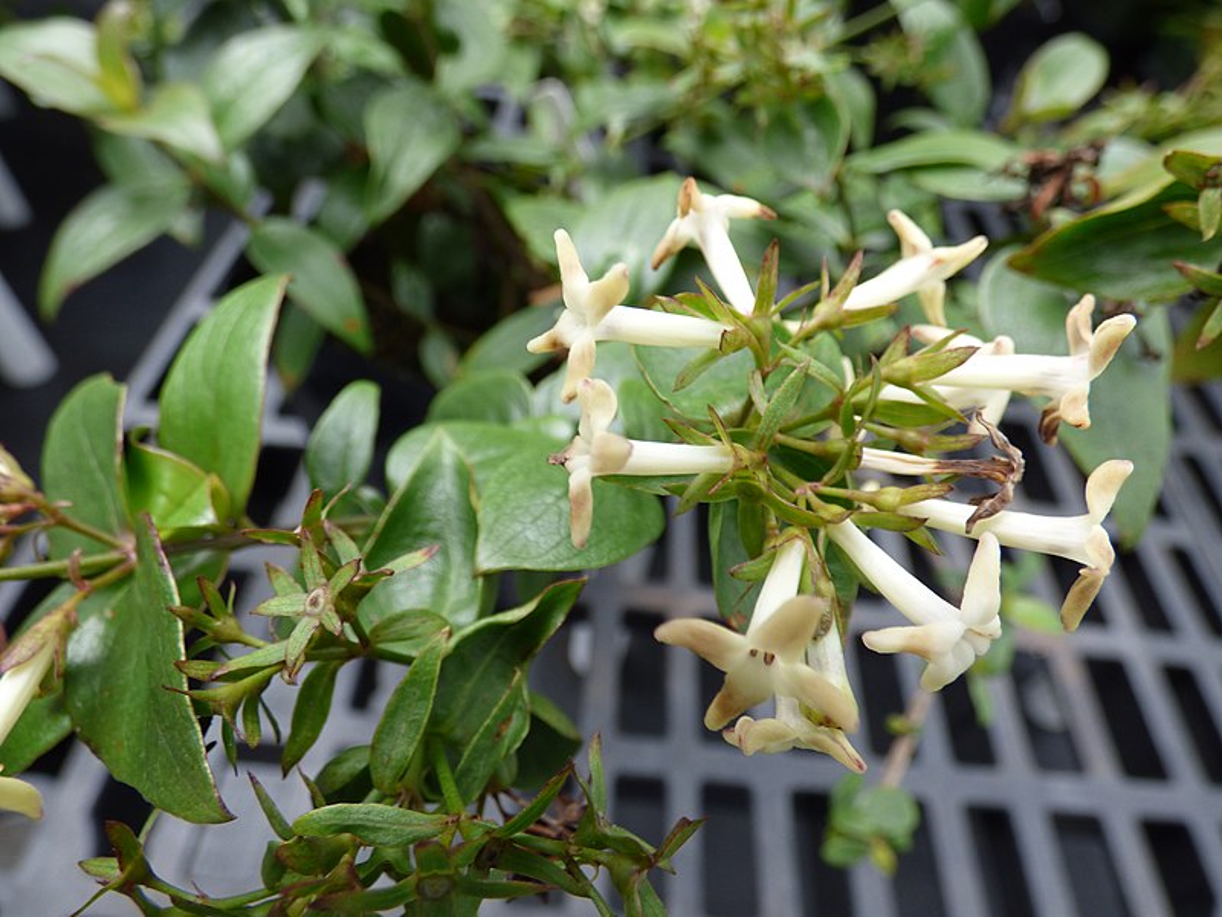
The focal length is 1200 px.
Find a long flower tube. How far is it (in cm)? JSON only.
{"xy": [1045, 369], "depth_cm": 8.6}
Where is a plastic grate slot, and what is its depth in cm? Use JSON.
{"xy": [642, 677], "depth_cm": 16.4}
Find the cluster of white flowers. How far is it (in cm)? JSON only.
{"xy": [790, 592], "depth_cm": 7.9}
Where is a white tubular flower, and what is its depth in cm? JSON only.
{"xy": [1048, 532], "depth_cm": 8.2}
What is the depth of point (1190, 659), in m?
0.15
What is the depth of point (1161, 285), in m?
0.11
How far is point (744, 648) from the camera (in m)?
0.07
